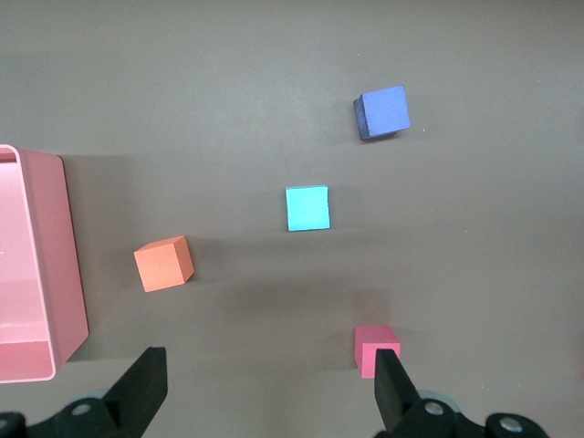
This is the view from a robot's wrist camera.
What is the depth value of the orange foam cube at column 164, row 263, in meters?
0.505 metres

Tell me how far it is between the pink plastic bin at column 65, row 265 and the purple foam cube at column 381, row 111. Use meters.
0.510 metres

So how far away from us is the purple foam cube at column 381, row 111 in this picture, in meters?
0.483 metres

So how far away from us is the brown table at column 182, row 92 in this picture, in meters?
0.526 metres

